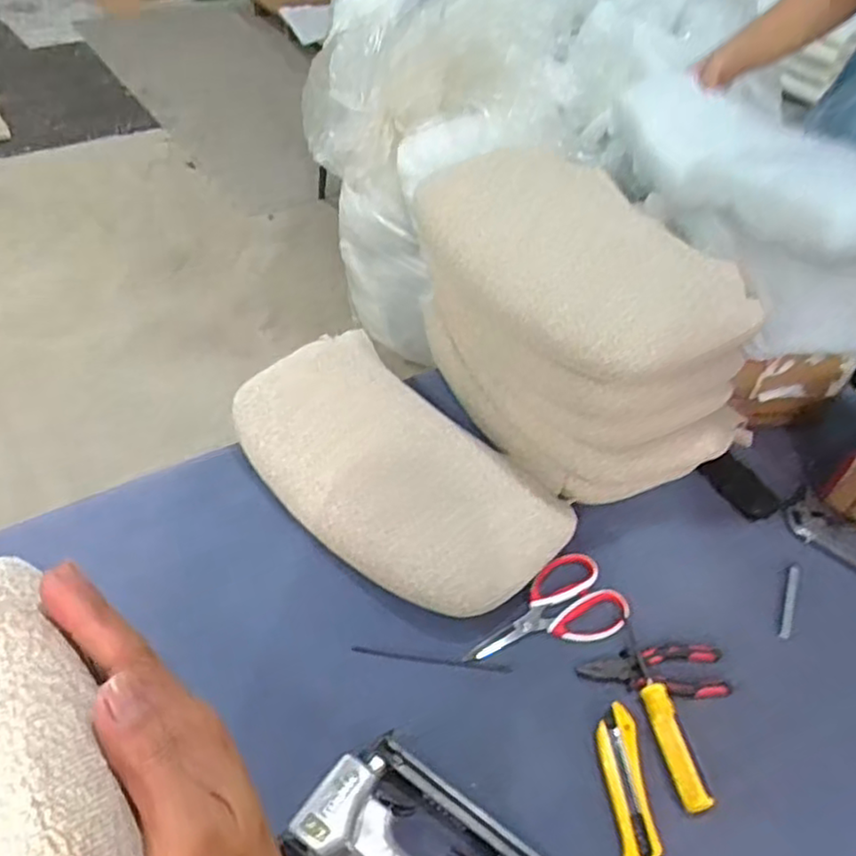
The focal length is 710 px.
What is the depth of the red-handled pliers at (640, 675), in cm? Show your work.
Edge pixels: (588, 680), (722, 680)
Physical size across the line of sight ≈ 13.8 cm
Apparent size = 722 - 588 = 134 px
Depth = focal length · physical size / apparent size = 710 · 13.8 / 134 = 73.1 cm
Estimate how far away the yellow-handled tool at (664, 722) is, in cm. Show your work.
Edge pixels: (630, 631), (703, 812)
Physical size across the line of sight ≈ 19.0 cm
Apparent size = √((703 - 630)² + (812 - 631)²) = 195 px
Depth = focal length · physical size / apparent size = 710 · 19.0 / 195 = 69.2 cm
